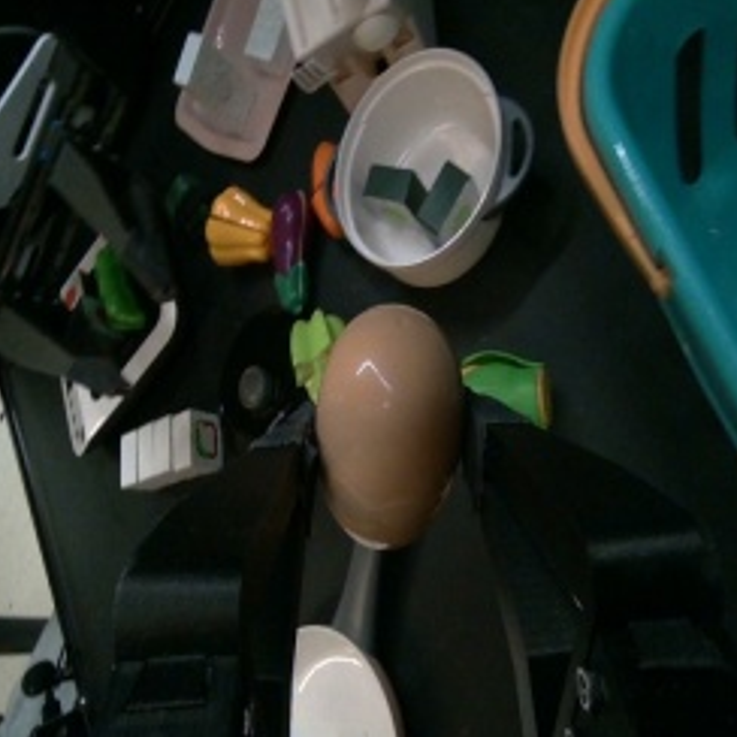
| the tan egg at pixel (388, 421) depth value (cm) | 11 |
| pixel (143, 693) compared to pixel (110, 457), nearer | pixel (143, 693) |
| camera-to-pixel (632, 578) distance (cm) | 7 |
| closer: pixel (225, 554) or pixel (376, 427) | pixel (225, 554) |
